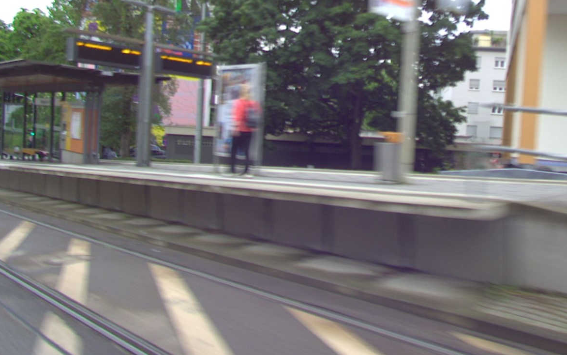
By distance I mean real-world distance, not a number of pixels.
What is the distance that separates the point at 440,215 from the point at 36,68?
6062cm

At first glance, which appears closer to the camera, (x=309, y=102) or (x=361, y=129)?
(x=309, y=102)

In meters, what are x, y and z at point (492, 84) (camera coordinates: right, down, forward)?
(24.34, -10.48, 53.15)

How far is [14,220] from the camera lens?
48.4ft

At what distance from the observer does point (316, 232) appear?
532 cm

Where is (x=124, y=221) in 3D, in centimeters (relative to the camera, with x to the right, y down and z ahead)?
(-321, 85, 1051)

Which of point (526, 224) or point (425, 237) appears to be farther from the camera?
point (526, 224)

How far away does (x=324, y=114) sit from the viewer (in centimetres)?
2589

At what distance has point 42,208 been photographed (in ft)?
47.5

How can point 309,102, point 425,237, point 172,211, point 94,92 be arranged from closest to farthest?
point 425,237 < point 172,211 < point 94,92 < point 309,102

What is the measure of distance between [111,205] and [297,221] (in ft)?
15.2

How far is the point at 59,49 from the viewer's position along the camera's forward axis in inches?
2206

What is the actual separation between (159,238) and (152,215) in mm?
1448

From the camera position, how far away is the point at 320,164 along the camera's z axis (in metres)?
34.1

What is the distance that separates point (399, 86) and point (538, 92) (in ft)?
60.9

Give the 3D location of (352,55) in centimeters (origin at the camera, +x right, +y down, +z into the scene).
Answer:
(310, -522, 2092)

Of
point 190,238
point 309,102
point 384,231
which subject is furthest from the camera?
point 309,102

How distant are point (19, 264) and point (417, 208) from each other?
22.2 ft

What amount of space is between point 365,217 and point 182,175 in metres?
29.2

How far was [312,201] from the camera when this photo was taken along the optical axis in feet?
30.6

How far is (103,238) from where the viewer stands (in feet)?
35.8

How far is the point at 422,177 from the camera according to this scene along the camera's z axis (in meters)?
33.0
